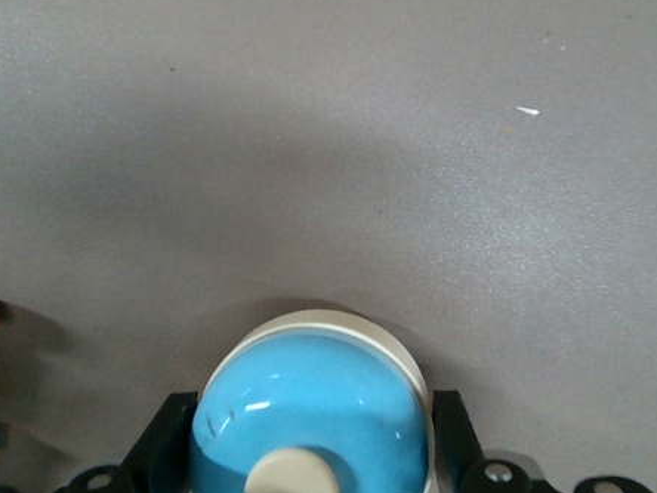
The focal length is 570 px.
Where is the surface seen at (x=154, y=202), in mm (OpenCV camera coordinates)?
(-50, -13, 168)

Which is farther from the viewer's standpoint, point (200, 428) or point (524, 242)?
point (524, 242)

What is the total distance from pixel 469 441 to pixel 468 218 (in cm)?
6.4

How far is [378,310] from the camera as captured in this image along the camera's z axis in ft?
0.56

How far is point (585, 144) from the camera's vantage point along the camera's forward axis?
16.3 cm

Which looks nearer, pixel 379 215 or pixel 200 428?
pixel 200 428

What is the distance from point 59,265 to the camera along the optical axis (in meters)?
0.17

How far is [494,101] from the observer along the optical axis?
162mm

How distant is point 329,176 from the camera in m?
0.17

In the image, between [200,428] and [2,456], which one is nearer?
[200,428]

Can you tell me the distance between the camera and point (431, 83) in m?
0.16

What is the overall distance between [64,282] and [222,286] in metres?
0.05

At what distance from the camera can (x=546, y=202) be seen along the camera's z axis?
165 mm

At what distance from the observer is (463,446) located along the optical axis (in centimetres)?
12.8

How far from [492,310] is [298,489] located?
77 mm

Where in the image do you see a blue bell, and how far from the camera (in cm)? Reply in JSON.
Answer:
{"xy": [312, 441], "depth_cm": 13.0}

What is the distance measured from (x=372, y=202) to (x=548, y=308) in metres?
0.06

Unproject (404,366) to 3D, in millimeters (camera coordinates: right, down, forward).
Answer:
(20, 31, 151)
